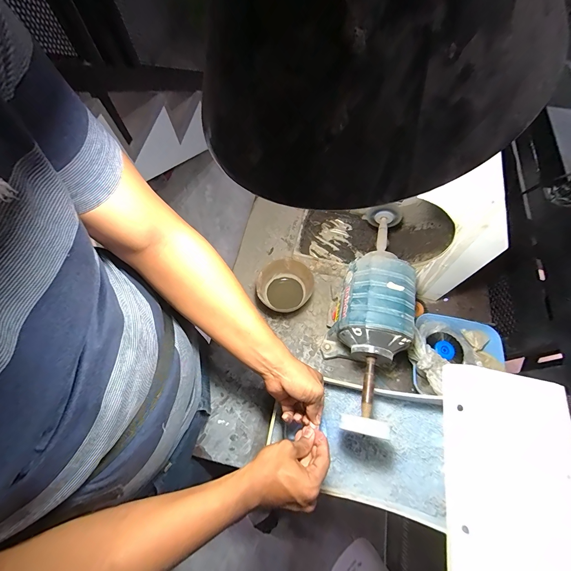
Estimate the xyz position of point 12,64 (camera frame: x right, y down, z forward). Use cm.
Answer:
(-18.3, -14.8, 18.9)

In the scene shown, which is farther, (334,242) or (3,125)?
(334,242)

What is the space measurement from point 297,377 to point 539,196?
622 millimetres

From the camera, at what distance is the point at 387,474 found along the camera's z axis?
20.75 inches

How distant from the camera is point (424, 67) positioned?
0.09 meters

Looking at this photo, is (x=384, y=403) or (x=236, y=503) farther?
(x=384, y=403)

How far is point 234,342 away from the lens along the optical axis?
40.8cm

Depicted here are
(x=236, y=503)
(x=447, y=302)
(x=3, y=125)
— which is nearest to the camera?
(x=3, y=125)

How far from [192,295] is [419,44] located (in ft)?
1.15

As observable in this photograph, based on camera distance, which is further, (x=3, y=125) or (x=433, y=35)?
(x=3, y=125)

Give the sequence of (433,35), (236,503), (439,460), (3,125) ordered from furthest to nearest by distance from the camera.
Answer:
(439,460) → (236,503) → (3,125) → (433,35)

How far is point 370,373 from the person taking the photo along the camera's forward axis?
0.49 metres

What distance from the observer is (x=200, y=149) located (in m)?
1.45

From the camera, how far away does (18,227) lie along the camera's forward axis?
0.19m

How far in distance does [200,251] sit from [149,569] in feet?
1.12

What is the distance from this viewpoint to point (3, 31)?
182 millimetres

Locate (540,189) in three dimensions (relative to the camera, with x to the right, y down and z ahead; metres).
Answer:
(0.519, -0.197, 0.579)

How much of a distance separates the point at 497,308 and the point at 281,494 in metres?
0.62

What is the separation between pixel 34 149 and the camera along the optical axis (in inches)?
7.74

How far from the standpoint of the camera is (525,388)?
0.940 ft

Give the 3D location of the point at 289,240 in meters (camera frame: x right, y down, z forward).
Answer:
(0.011, -0.120, 0.750)

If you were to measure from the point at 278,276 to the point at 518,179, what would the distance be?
1.864 ft

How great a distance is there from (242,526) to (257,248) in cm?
104.9
